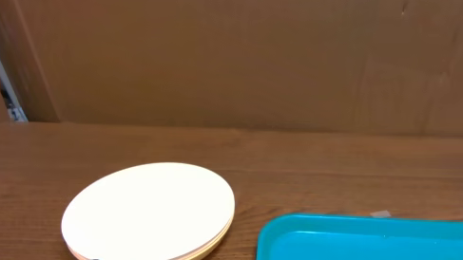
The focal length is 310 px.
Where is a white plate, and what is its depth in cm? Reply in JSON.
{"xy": [153, 211], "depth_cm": 37.8}
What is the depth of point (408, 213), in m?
0.398
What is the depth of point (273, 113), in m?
0.609
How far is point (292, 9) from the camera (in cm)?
50.9
